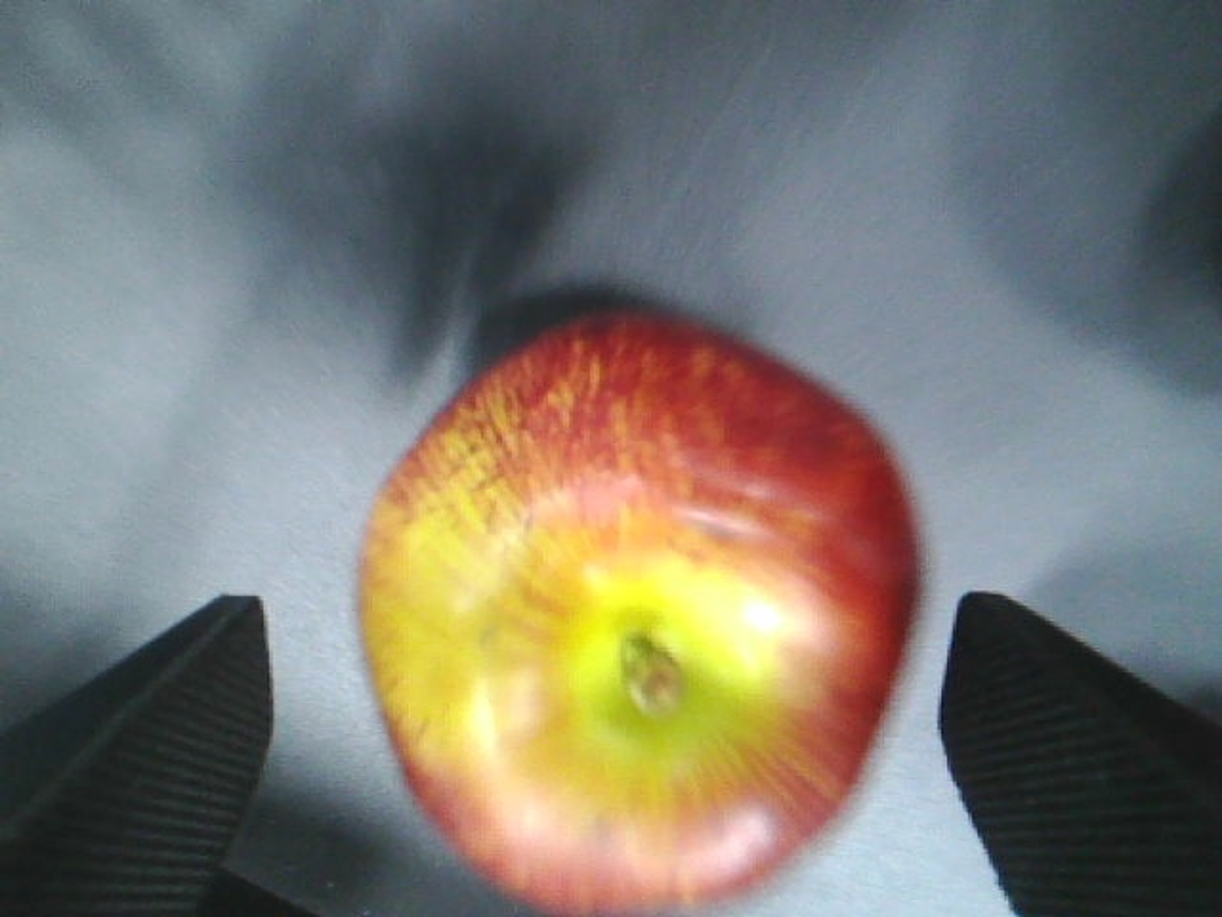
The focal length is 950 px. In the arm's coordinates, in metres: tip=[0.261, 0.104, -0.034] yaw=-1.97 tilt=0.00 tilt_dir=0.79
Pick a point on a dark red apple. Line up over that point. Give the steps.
Dark red apple: at (640, 705)
Where the gripper would land: (612, 662)
Gap right in the image: about 0.003 m
Gap up in the image: about 0.003 m
Image right, in the arm's axes = (cos(yaw), sin(yaw)) = (cos(-1.97), sin(-1.97)) = (-0.389, -0.921)
Image up, in the arm's axes = (-sin(yaw), cos(yaw)) = (0.921, -0.389)
Move = gap right * image right + gap up * image up = 0.003 * (-0.389, -0.921) + 0.003 * (0.921, -0.389) = (0.002, -0.004) m
Goal = tip + move = (0.261, 0.104) + (0.002, -0.004) = (0.263, 0.100) m
Length of the move = sqrt(0.002^2 + (-0.004)^2) = 0.004 m
Lined up already (within 0.02 m)? 0.004 < 0.02, so yes
